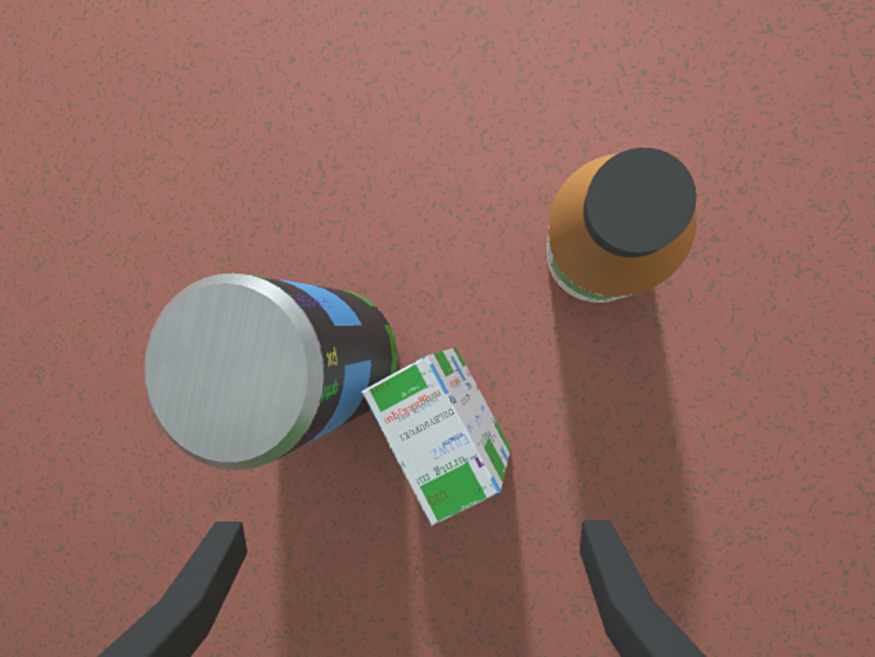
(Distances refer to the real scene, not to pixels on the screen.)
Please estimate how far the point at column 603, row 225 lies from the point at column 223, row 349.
~0.139 metres
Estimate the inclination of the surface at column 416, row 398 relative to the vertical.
~90°
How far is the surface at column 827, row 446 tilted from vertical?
~90°
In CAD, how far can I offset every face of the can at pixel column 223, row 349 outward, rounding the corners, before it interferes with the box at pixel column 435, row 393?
~0.006 metres
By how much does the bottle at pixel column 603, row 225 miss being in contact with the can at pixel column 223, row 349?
~0.090 metres
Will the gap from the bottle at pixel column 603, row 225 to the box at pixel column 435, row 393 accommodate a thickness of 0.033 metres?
Yes
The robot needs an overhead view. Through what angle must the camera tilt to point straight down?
~11°
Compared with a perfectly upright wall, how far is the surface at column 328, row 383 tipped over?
~1°
